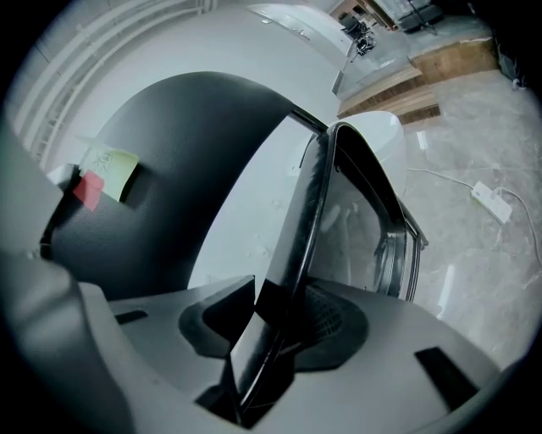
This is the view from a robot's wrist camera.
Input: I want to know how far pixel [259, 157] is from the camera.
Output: 91.4 centimeters
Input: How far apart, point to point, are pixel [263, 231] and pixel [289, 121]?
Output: 98.0 centimeters
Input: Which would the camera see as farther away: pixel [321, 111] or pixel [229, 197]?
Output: Pixel [321, 111]
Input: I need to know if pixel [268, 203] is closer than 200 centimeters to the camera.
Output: Yep
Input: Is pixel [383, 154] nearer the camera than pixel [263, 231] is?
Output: Yep
